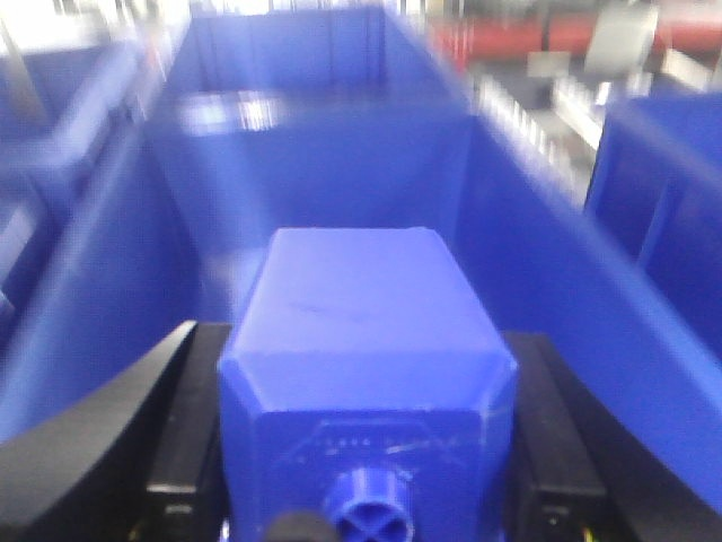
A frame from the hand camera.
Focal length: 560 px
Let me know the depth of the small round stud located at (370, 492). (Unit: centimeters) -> Close to 7.7 centimeters.
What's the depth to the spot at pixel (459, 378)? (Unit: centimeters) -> About 8.1 centimeters.
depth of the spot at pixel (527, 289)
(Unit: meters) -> About 0.446 meters from the camera.
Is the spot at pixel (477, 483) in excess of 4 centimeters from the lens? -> yes
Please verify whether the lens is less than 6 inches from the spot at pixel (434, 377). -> yes
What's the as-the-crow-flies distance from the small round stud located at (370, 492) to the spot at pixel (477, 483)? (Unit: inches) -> They're about 0.7 inches apart.
